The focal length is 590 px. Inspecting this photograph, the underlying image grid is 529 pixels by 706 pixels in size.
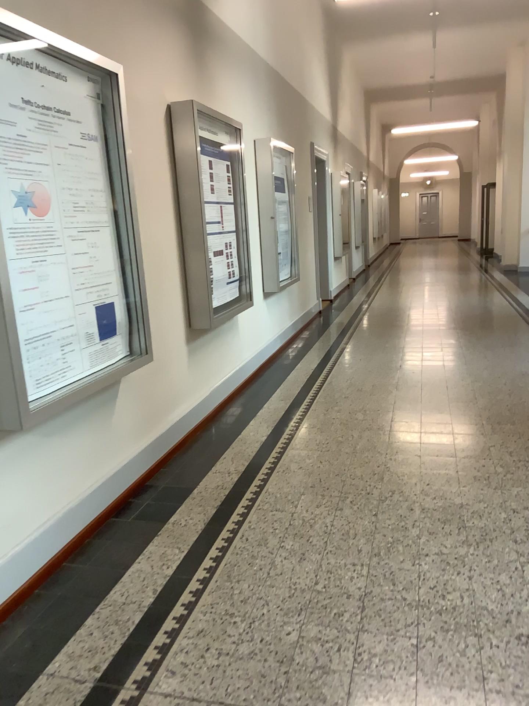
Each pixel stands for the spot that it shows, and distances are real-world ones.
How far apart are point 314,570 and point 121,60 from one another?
2.76m

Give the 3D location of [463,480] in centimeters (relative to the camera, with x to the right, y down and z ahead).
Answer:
(106, 70, 317)

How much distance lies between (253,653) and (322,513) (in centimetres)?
99

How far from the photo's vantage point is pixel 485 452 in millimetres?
3512

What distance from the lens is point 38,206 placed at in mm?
2373

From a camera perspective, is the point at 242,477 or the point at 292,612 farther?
the point at 242,477

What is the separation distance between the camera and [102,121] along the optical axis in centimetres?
285

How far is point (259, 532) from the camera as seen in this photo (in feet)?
9.02

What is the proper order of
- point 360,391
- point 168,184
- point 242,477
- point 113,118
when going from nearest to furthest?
point 113,118 < point 242,477 < point 168,184 < point 360,391

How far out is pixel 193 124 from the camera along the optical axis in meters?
3.76

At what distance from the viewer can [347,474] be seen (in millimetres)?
3324

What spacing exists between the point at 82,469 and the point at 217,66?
11.0 ft

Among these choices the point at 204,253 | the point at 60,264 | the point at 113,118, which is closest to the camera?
the point at 60,264

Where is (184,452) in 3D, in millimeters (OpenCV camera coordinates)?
(-523, 654, 3795)

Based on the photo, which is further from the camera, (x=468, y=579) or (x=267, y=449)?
(x=267, y=449)

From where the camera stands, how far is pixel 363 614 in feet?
7.04

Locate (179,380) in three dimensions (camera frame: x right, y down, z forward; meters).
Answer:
(-0.57, 0.19, 3.86)

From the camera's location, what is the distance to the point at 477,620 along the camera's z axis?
209cm

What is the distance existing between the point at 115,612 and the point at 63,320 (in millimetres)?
1203

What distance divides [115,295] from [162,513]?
113cm

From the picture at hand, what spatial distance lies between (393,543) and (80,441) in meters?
1.51

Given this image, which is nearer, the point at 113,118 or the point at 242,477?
the point at 113,118

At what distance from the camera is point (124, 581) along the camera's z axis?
2.43 metres
